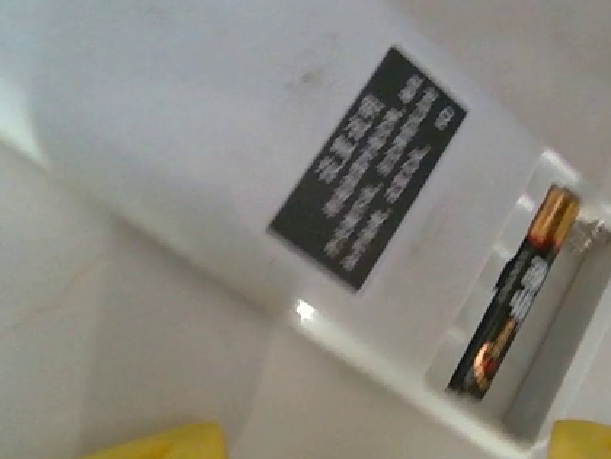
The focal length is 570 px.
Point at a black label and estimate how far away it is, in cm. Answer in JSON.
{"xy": [367, 165], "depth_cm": 9.0}
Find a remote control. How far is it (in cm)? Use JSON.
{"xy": [188, 77], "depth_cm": 7.9}
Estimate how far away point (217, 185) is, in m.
0.080
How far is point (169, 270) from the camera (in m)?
0.094
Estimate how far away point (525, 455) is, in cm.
10.4
